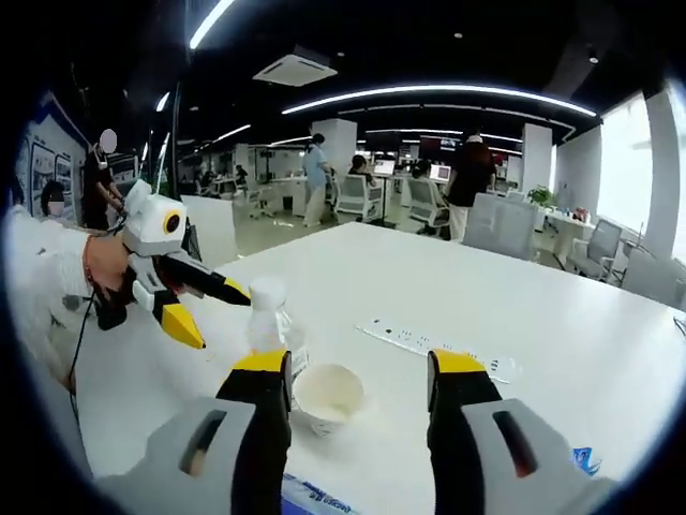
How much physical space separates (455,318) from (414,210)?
2615mm

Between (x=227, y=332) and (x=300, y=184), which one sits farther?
(x=300, y=184)

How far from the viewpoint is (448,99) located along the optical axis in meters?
3.774

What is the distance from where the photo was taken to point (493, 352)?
0.305m

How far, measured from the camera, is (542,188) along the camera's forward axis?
236.0 centimetres

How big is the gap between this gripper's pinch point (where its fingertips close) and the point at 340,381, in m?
0.109

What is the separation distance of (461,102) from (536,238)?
10.942 ft

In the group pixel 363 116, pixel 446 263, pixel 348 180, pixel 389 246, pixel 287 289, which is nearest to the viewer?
pixel 287 289

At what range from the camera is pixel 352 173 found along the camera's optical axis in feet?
9.962

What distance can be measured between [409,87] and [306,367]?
166.40 inches

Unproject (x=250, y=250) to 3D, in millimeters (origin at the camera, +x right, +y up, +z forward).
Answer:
(-1340, -3, 2701)

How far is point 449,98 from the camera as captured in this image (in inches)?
145.51

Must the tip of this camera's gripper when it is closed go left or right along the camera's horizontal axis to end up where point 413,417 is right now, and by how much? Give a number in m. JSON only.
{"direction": "right", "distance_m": 0.061}

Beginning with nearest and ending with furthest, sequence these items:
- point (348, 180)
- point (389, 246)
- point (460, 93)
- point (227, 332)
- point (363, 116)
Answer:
1. point (227, 332)
2. point (389, 246)
3. point (348, 180)
4. point (460, 93)
5. point (363, 116)

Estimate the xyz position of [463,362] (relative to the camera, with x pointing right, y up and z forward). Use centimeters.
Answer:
(4.9, -5.0, 8.4)

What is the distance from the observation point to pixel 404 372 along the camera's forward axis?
28.9 centimetres

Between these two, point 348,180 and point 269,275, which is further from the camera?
point 348,180

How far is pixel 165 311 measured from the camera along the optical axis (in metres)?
0.137

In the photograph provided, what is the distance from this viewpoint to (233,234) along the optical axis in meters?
1.885

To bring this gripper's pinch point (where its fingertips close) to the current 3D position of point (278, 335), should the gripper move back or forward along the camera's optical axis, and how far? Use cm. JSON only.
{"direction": "forward", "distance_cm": 5.8}

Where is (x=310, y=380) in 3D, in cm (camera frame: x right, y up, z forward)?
(-4.4, -13.1, 19.8)

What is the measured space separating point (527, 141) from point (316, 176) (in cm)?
490.2

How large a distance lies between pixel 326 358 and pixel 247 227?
3895 millimetres

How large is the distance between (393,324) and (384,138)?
338.8 centimetres

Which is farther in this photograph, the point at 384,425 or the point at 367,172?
the point at 367,172

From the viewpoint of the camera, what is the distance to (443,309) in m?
0.435

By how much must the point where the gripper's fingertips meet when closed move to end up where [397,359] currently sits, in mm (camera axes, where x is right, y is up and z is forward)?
(54, -113, 186)
